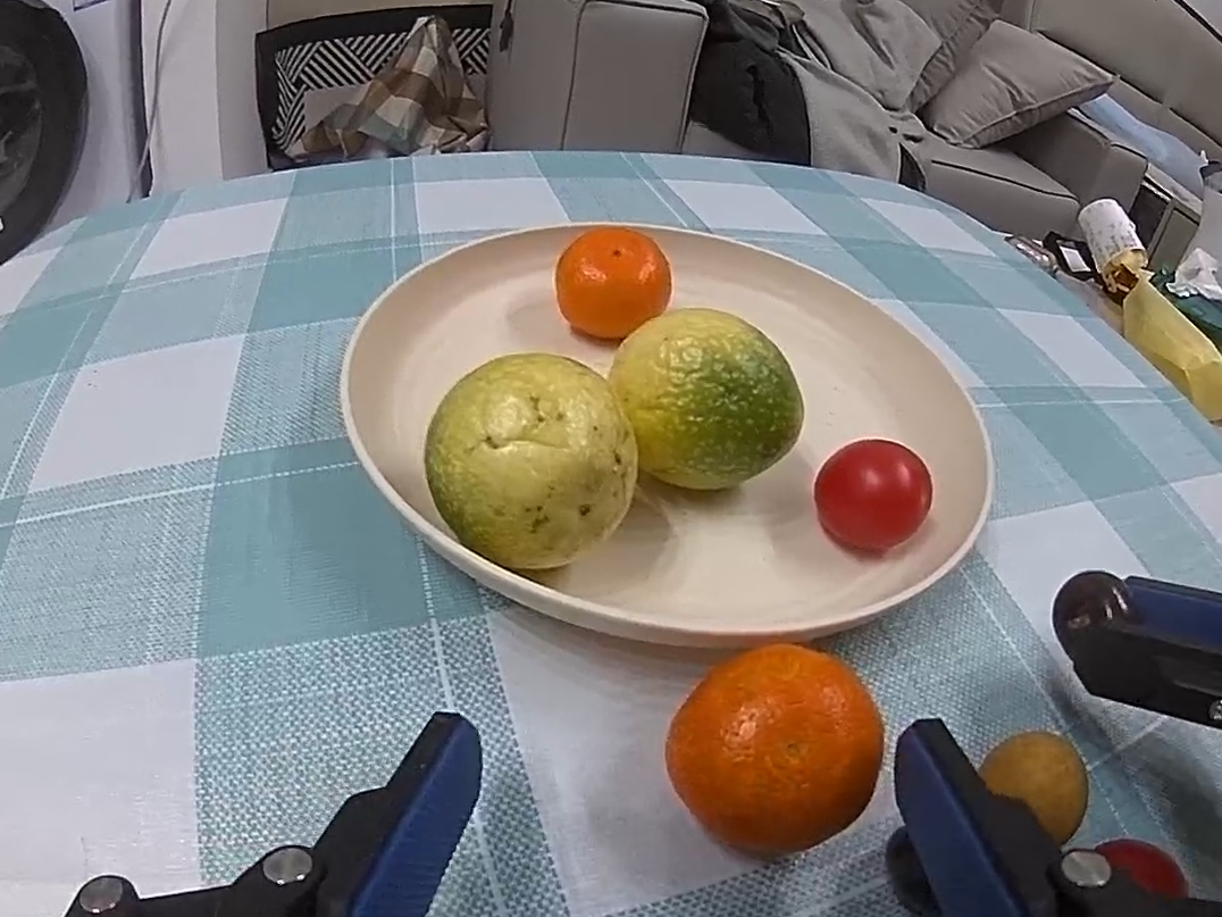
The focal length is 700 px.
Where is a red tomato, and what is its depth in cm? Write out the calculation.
Pixel: (873, 495)
Edge pixels: (820, 524), (927, 466)
Size in pixels = √((927 − 820)² + (524 − 466)²) = 122 px
Actual size ≈ 3.4 cm
Distance = focal length × actual size ÷ size in pixels = 700 × 3.4 ÷ 122 = 19.5 cm
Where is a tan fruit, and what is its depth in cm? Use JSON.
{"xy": [1038, 783], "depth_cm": 12.9}
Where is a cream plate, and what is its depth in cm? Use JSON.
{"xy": [922, 408], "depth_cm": 23.3}
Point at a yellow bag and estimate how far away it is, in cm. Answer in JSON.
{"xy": [1189, 346], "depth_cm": 51.4}
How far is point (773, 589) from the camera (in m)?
0.18
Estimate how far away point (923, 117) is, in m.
1.21
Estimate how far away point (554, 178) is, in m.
0.36
